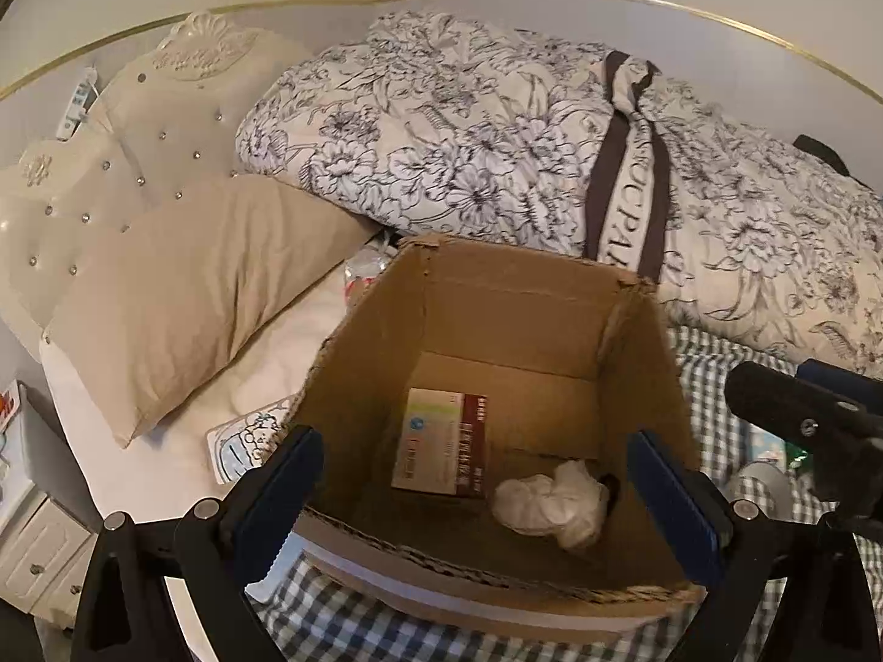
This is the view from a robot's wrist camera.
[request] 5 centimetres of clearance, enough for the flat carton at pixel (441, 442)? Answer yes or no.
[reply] no
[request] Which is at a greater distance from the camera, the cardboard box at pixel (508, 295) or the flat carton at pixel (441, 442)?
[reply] The cardboard box.
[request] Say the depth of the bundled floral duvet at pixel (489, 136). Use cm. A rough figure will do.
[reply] Its depth is about 48 centimetres.
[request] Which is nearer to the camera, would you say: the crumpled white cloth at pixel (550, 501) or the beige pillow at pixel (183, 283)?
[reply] the crumpled white cloth
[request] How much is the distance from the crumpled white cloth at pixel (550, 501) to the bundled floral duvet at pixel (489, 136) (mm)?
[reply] Straight line: 456 millimetres.
